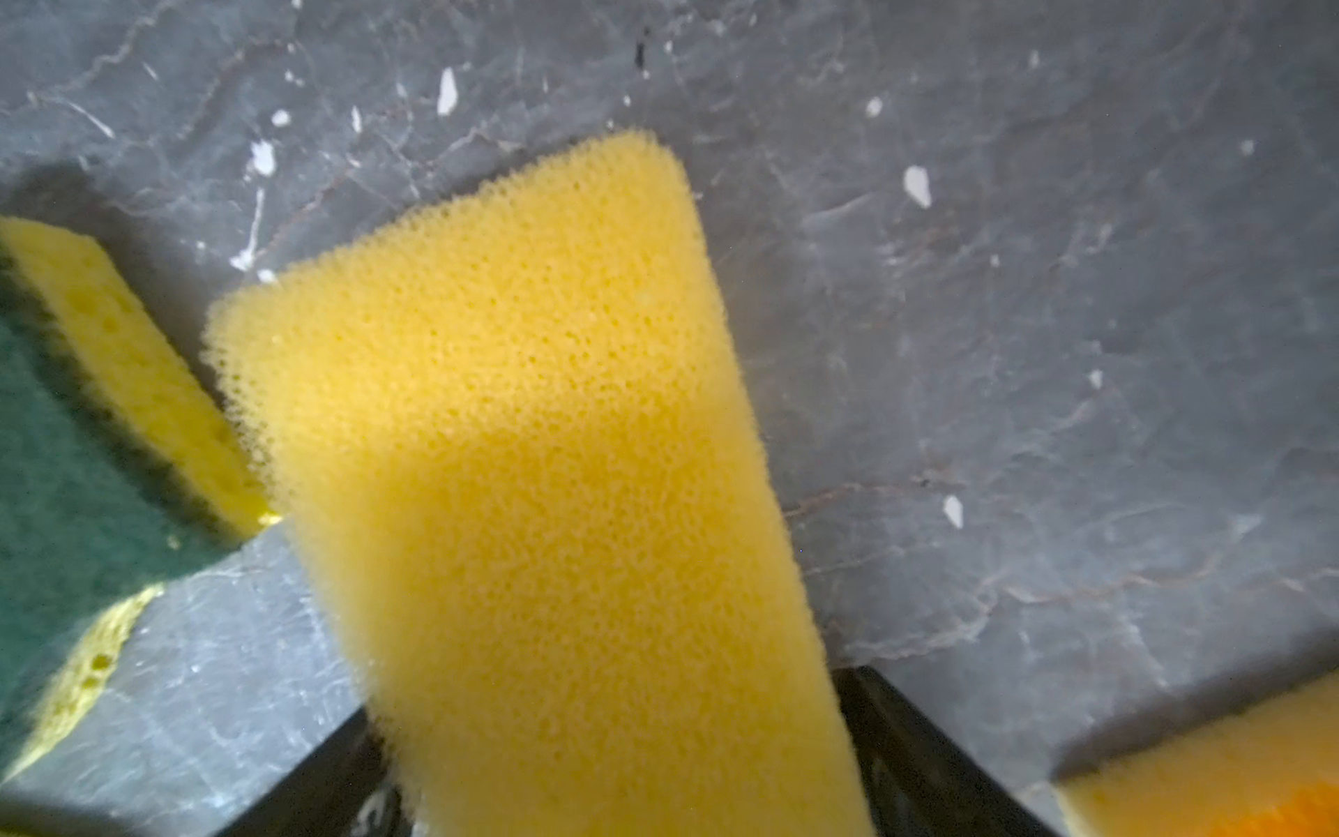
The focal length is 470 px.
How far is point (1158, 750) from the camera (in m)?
0.095
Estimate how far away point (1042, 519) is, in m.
0.090
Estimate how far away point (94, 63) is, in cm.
8.5
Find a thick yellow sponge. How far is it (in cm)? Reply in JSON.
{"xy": [485, 388], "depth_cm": 8.3}
